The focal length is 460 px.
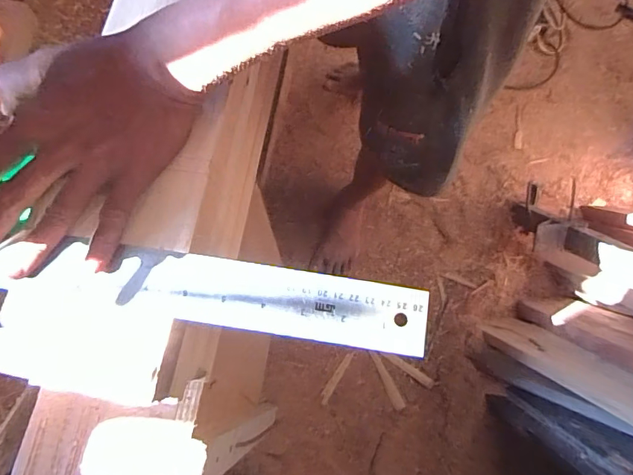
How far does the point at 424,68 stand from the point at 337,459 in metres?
0.781

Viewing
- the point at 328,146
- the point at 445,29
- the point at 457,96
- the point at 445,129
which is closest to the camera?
the point at 445,29

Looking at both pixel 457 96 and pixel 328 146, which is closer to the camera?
pixel 457 96

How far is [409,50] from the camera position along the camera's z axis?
489mm

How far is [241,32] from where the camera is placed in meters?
0.272

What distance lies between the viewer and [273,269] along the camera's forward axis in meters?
0.292

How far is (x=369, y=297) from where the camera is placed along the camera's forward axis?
0.286 m

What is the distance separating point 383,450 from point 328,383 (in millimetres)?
177

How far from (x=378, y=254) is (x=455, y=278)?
7.70 inches

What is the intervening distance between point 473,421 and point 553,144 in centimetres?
80.5

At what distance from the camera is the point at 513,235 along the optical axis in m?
1.107

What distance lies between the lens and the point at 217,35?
273 millimetres

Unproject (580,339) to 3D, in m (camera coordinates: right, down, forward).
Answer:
(0.475, 0.183, 0.818)

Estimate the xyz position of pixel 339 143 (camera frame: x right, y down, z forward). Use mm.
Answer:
(62, -250, 1211)

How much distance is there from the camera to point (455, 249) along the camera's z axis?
1.132m

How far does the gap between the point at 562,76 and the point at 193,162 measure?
1.332m

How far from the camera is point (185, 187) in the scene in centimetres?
31.1

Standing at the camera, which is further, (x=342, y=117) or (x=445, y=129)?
(x=342, y=117)

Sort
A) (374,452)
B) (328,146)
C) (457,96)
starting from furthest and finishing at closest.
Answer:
(328,146) → (374,452) → (457,96)

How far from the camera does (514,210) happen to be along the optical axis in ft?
3.745

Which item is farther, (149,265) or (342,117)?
(342,117)

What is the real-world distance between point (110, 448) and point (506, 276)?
942 mm

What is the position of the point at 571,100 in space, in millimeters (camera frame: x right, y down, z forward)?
(718, -385, 1277)
